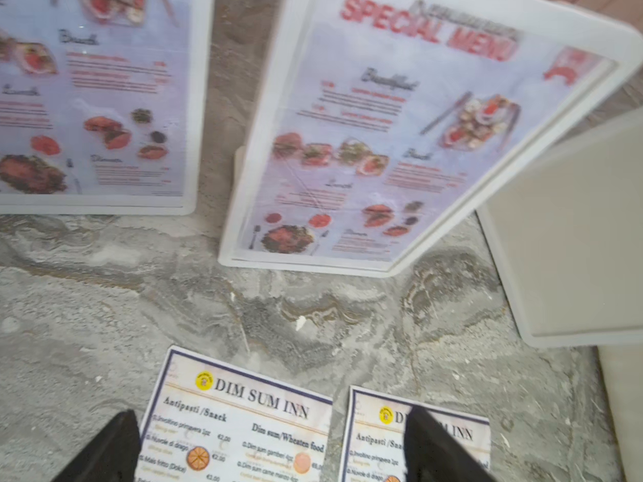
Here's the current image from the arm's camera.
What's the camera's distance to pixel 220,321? 0.269 m
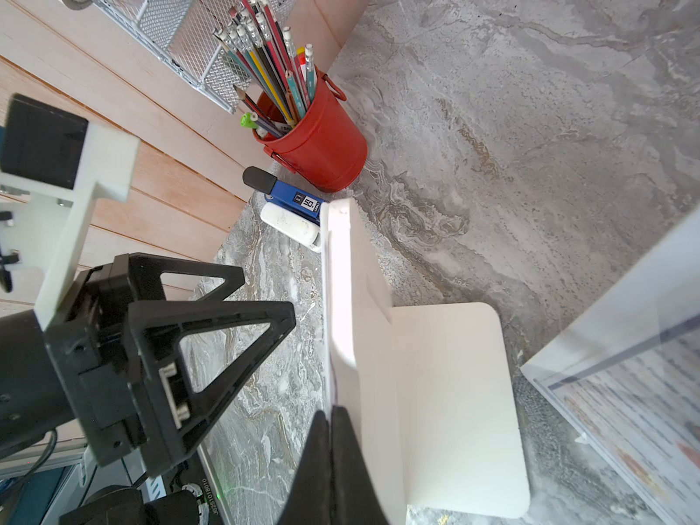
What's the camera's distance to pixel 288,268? 0.406 m
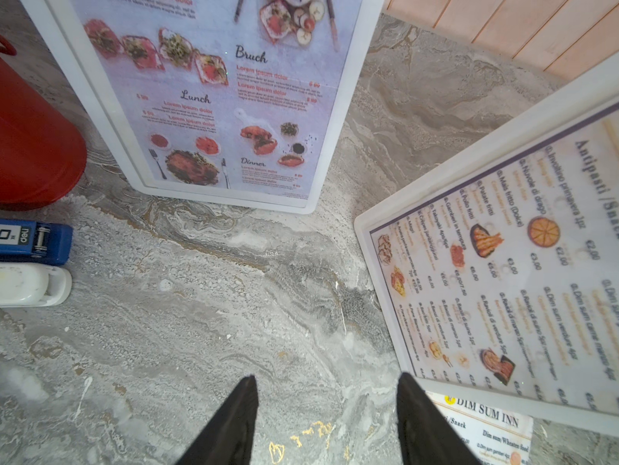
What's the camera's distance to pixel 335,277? 0.266 m
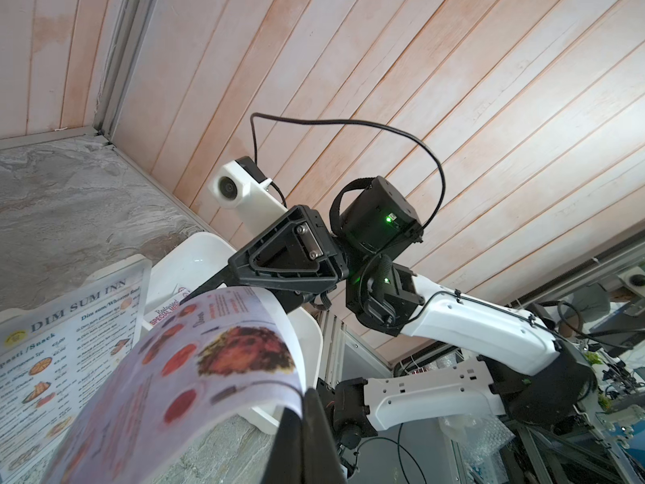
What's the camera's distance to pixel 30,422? 0.222 m
